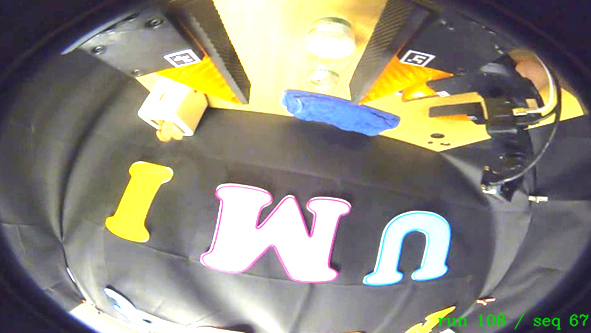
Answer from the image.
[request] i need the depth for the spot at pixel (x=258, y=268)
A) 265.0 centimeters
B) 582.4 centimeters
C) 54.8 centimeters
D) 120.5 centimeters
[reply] C)
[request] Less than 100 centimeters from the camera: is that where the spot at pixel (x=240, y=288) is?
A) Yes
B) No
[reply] A)
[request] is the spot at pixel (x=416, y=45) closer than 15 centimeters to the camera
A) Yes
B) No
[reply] A)
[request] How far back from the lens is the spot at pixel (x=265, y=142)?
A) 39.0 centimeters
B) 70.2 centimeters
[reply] B)
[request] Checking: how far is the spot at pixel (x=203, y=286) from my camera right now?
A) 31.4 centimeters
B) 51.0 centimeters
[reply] B)
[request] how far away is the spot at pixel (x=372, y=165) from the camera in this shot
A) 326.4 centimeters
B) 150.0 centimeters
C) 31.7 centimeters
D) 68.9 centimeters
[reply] D)
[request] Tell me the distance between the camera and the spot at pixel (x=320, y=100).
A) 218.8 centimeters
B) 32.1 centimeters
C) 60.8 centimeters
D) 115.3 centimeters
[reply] C)
